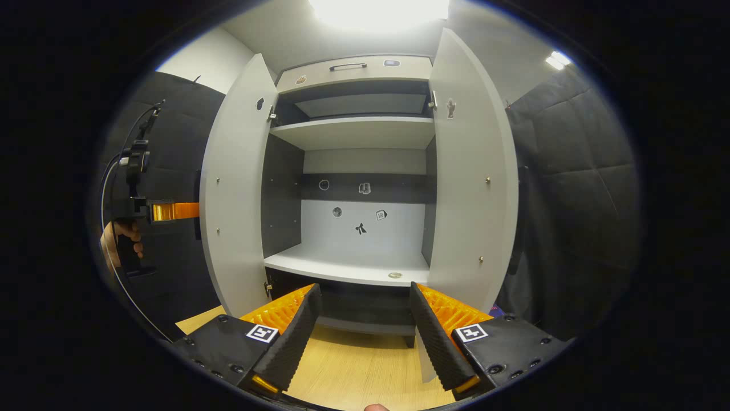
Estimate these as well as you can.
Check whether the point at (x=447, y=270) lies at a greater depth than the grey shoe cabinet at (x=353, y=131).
No.
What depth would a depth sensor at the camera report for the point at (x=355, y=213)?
Roughly 68.7 centimeters.
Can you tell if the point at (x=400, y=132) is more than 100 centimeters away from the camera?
No.
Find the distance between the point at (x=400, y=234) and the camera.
Roughly 66.6 centimeters.
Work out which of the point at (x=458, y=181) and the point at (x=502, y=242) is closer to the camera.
The point at (x=502, y=242).
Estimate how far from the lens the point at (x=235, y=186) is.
Roughly 35.4 centimeters.
